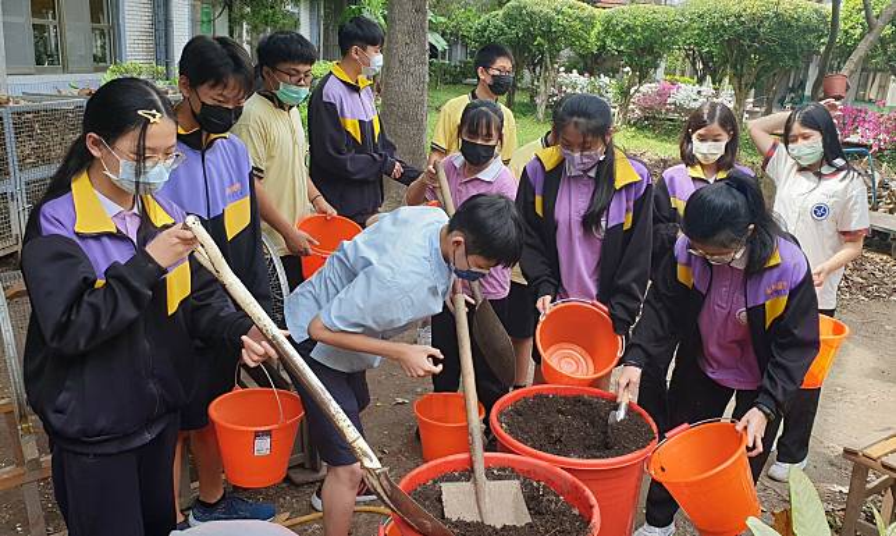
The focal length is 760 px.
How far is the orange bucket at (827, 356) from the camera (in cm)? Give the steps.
Edge pixels: (835, 317), (816, 389)
Actual span ≈ 30.9 cm
Span in pixels = √((835 − 816)² + (389 − 317)²) = 74 px
Distance from the camera = focal length × actual span / span in pixels = 760 × 30.9 / 74 = 317.4 cm
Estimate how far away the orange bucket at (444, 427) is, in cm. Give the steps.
Edge pixels: (435, 393), (447, 456)
Actual span ≈ 27.0 cm
Span in pixels = √((447 − 435)² + (456 − 393)²) = 64 px
Distance from the camera = focal length × actual span / span in pixels = 760 × 27.0 / 64 = 320.6 cm
